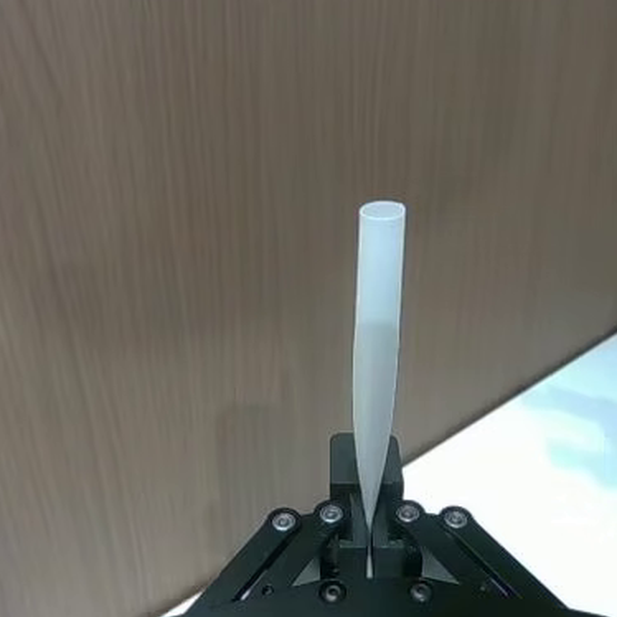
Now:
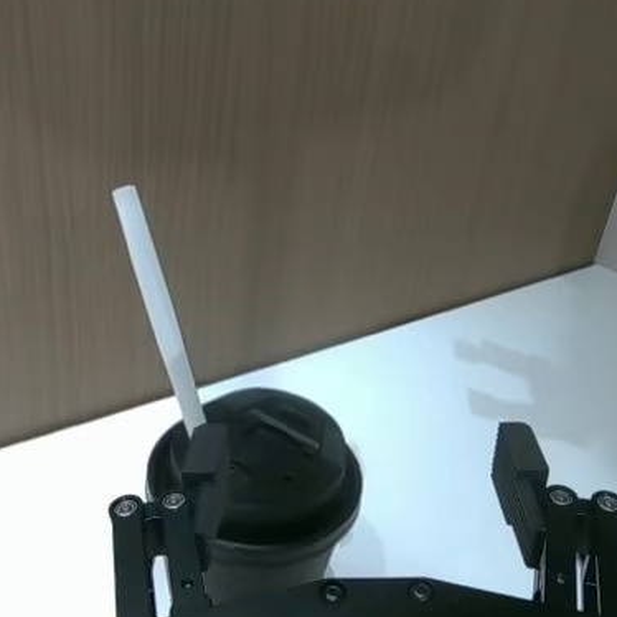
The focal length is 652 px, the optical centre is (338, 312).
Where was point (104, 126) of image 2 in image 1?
[139, 318]
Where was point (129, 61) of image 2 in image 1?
[158, 246]
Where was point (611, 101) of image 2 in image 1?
out of view
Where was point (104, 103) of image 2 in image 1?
[137, 295]
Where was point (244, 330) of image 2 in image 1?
[309, 476]
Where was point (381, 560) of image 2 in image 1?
out of view
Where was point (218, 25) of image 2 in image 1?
[247, 184]
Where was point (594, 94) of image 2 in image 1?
out of view
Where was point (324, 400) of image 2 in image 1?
hidden
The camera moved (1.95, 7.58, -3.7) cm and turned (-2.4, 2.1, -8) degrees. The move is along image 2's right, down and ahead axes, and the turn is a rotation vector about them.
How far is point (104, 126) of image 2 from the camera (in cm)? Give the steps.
In image 1: (139, 318)
Lens distortion: small
Corrected for the turn = (139, 318) rotated by (2.4, -2.1, 8) degrees = (115, 261)
Disparity in y = 261 - 126 = 135 px
Pixels from centre = 261 - 312 = -51 px
Depth = (focal length * move down - pixels from centre * move ahead) / disparity = (652 * 7.58 - (-51) * (-3.7)) / 135 = (4942.16 - 188.7) / 135 = 4753.46 / 135 = 35.2 cm
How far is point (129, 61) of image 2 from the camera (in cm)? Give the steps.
In image 1: (158, 246)
Lens distortion: small
Corrected for the turn = (158, 246) rotated by (2.4, -2.1, 8) degrees = (144, 191)
Disparity in y = 191 - 61 = 130 px
Pixels from centre = 191 - 312 = -121 px
Depth = (focal length * move down - pixels from centre * move ahead) / disparity = (652 * 7.58 - (-121) * (-3.7)) / 130 = (4942.16 - 447.7) / 130 = 4494.46 / 130 = 34.6 cm
